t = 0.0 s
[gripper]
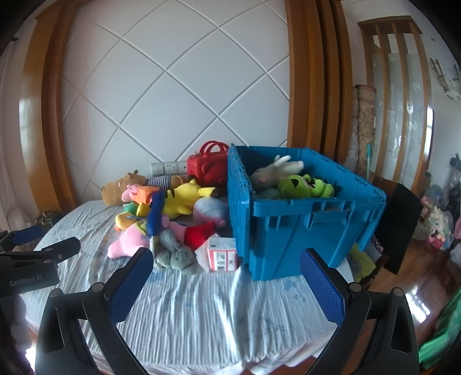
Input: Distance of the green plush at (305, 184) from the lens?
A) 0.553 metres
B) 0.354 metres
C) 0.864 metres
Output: A
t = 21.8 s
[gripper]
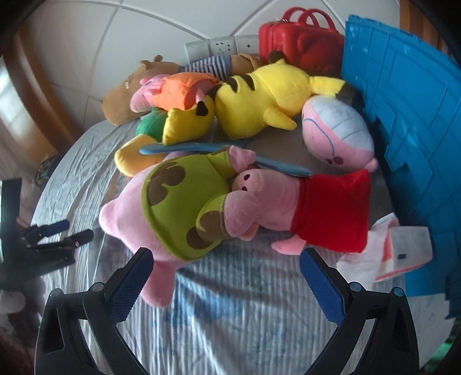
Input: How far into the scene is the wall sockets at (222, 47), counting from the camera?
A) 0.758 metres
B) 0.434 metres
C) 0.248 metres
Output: B
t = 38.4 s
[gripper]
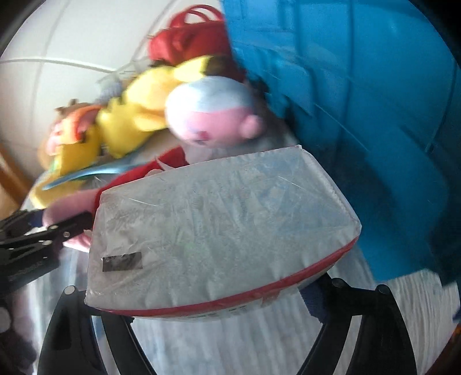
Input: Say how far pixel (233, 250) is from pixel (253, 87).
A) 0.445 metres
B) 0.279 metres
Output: B
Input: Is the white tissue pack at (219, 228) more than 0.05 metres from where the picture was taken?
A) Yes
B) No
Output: A
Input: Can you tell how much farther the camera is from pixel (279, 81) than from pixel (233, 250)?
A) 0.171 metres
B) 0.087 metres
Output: B
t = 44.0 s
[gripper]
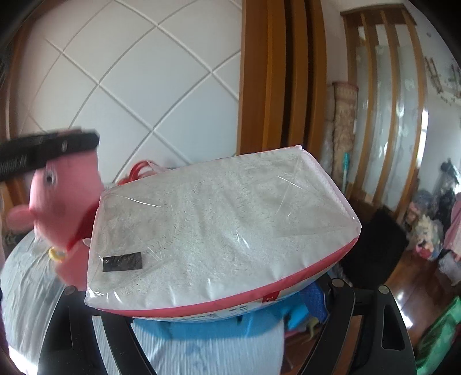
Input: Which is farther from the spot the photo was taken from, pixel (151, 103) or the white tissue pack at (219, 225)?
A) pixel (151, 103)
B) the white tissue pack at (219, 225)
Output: A
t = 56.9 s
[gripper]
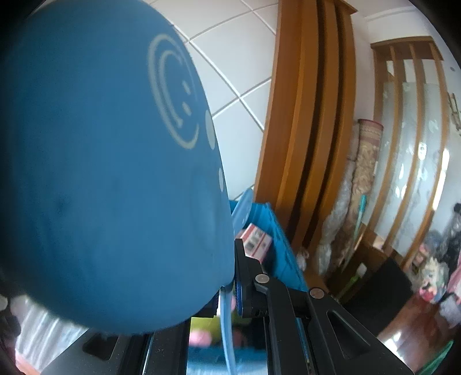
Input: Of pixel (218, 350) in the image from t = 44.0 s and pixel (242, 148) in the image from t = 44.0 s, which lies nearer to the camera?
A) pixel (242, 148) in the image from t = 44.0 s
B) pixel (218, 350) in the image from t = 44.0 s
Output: B
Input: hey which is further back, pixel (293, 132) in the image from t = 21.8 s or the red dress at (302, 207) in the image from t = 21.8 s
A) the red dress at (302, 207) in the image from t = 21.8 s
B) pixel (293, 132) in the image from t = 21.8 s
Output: B
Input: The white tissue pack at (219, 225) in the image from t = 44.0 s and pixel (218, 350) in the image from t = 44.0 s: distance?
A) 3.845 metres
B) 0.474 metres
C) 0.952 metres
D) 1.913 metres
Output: B
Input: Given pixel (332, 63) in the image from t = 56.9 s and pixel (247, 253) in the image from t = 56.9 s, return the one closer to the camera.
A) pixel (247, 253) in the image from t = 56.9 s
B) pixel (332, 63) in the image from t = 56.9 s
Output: A
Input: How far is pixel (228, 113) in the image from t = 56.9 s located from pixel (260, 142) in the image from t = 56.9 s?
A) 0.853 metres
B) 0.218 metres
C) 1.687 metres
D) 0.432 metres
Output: B
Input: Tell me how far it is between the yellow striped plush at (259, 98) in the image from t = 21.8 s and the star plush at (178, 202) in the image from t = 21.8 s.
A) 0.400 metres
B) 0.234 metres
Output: B
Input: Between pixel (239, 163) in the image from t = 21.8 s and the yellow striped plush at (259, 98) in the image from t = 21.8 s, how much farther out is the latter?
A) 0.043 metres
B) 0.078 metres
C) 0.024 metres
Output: B
